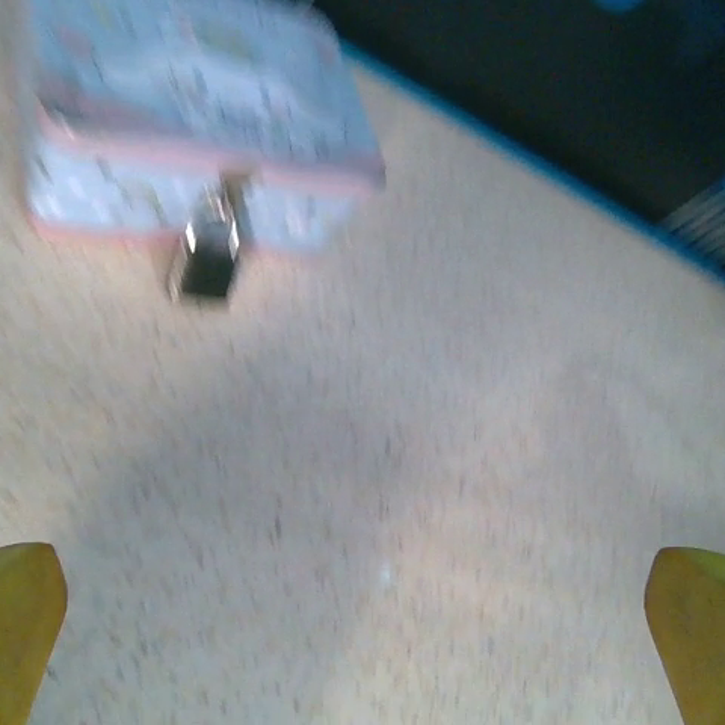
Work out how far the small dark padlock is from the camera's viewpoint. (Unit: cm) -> 29.8 cm
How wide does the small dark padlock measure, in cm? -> 2.9 cm
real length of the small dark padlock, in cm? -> 6.4 cm
